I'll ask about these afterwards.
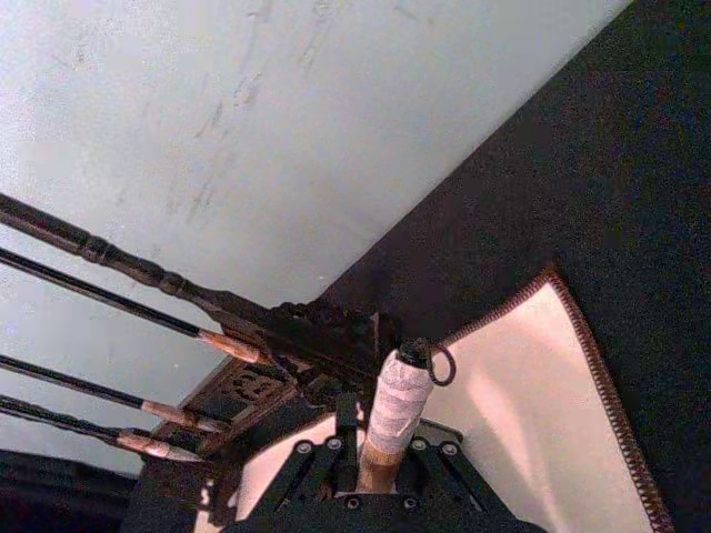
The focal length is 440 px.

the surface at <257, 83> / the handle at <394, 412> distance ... 278 mm
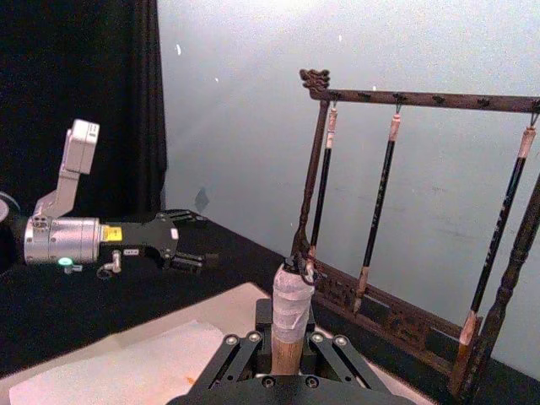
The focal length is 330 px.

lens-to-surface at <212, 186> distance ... 901 mm
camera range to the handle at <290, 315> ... 117 mm
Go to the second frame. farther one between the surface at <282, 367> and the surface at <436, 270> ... the surface at <436, 270>
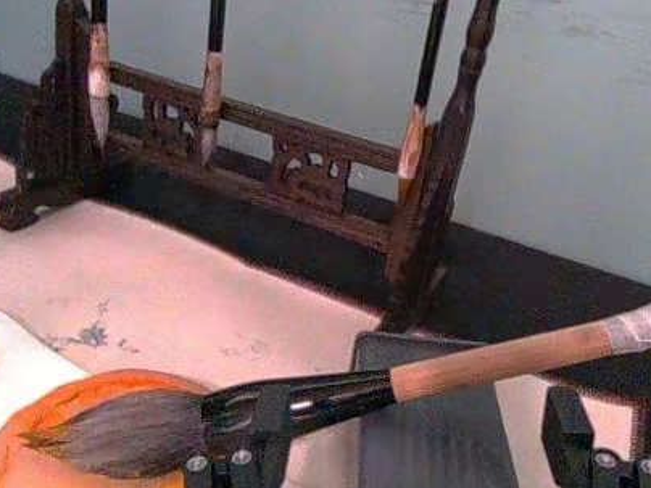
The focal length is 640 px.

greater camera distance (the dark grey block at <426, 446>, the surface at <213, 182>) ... the surface at <213, 182>
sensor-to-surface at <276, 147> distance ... 362 mm
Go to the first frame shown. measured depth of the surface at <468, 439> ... 232 mm
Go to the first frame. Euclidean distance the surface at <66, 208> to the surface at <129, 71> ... 169 mm
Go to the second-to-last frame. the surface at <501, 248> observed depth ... 453 mm
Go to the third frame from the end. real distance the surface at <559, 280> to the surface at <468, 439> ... 96 mm
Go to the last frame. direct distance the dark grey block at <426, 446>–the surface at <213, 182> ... 215 mm
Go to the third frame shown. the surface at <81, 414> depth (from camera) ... 263 mm
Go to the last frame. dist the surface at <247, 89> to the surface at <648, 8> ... 324 mm
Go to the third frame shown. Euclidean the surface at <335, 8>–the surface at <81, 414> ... 349 mm
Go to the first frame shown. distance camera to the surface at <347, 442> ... 141 mm
